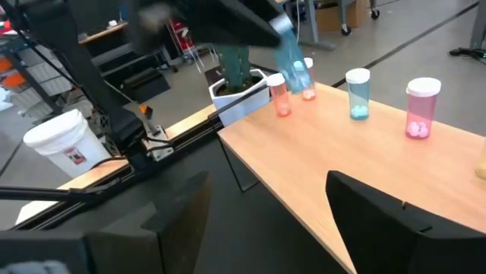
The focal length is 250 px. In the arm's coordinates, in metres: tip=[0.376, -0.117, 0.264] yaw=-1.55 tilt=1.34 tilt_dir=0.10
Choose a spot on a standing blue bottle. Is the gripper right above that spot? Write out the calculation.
Standing blue bottle: pixel (358, 94)
Spot straight below the gripper: below the picture
Gap right in the picture ≈ 0.107 m
Gap up in the picture ≈ 0.201 m
Picture right, in the arm's axes = (cos(yaw), sin(yaw)) = (cos(-1.55), sin(-1.55)) = (0.021, -1.000)
Picture up, in the arm's axes = (-sin(yaw), cos(yaw)) = (1.000, 0.021)
Move = gap right · picture right + gap up · picture up = 0.107 · (0.021, -1.000) + 0.201 · (1.000, 0.021) = (0.203, -0.103) m
Goal = tip + move = (0.376, -0.117) + (0.203, -0.103) = (0.579, -0.220) m
Length of the move = √(0.203² + (-0.103)²) = 0.228 m
Lined up (within 0.02 m)? 0.228 ≥ 0.02, so no
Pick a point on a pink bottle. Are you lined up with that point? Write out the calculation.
Pink bottle: pixel (421, 108)
Spot straight below the gripper: below the picture
Gap right in the picture ≈ 0.150 m
Gap up in the picture ≈ 0.144 m
Picture right, in the arm's axes = (cos(yaw), sin(yaw)) = (cos(-1.55), sin(-1.55)) = (0.021, -1.000)
Picture up, in the arm's axes = (-sin(yaw), cos(yaw)) = (1.000, 0.021)
Move = gap right · picture right + gap up · picture up = 0.150 · (0.021, -1.000) + 0.144 · (1.000, 0.021) = (0.147, -0.147) m
Goal = tip + move = (0.376, -0.117) + (0.147, -0.147) = (0.523, -0.264) m
Length of the move = √(0.147² + (-0.147)²) = 0.208 m
Lined up (within 0.02 m)? 0.208 ≥ 0.02, so no
